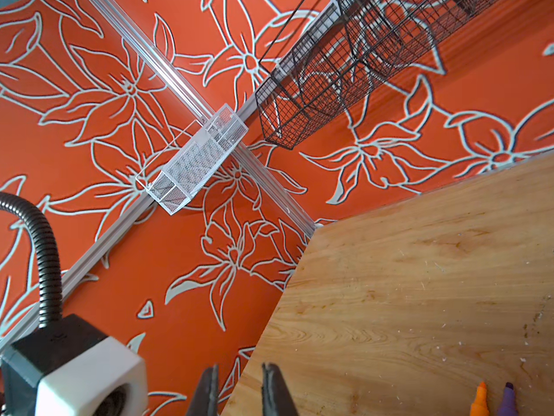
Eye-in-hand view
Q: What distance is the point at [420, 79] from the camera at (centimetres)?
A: approx. 57.3 centimetres
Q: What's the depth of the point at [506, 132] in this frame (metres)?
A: approx. 0.567 metres
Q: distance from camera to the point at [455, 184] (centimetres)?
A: approx. 66.4 centimetres
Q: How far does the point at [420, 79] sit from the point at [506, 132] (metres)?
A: approx. 0.167 metres
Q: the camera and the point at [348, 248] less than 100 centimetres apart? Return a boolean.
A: true
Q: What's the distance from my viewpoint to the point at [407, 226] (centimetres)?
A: approx. 64.3 centimetres
